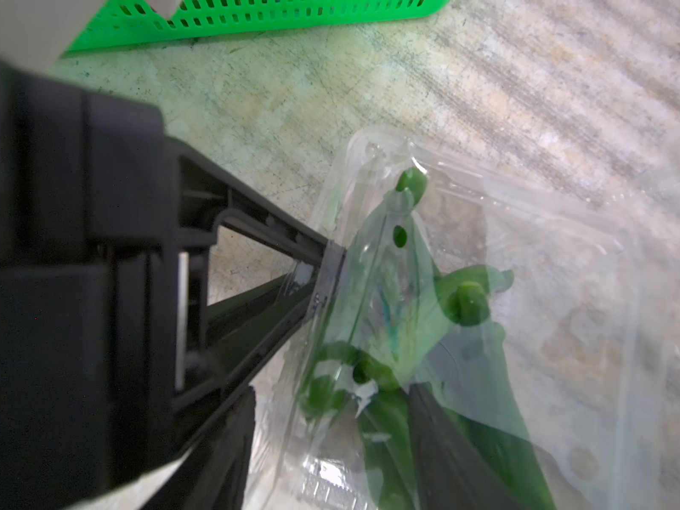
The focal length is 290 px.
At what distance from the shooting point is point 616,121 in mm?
208

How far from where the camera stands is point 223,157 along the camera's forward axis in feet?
0.558

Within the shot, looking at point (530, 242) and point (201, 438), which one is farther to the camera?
point (530, 242)

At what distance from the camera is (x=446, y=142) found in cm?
18.9

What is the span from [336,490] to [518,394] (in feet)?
0.358

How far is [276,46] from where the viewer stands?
188mm

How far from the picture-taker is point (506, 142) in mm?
195

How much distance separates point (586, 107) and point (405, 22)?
143mm

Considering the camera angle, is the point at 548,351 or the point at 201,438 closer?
the point at 201,438

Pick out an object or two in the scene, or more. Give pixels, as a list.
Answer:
- clear container [551,265]

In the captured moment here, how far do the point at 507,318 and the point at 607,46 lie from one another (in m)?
0.219

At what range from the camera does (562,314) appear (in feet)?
0.580

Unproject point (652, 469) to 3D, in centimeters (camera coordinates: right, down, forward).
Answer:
(17.1, 10.9, 16.7)

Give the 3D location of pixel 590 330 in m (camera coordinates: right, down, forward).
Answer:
(0.149, 0.042, 0.177)

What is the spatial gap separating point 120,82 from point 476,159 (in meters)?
0.233

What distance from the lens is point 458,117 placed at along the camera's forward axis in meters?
0.194

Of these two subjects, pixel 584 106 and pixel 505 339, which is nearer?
pixel 505 339

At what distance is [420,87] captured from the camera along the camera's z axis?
19.5cm
